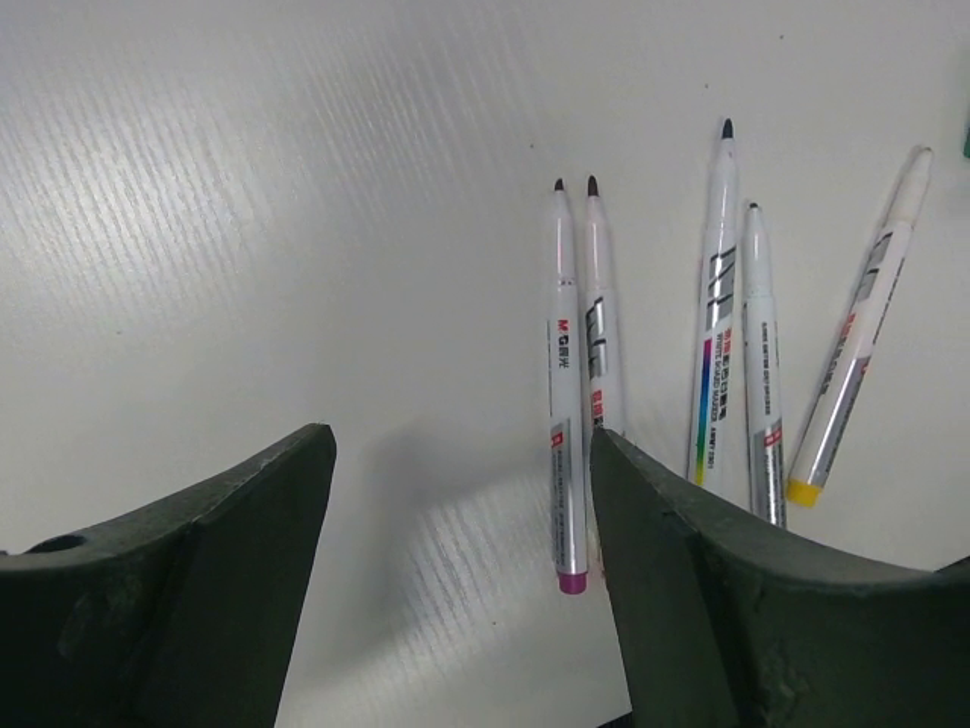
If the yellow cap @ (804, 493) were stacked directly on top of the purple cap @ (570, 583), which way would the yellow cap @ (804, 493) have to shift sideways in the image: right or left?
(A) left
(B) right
A
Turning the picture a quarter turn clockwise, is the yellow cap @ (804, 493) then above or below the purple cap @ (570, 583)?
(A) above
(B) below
B
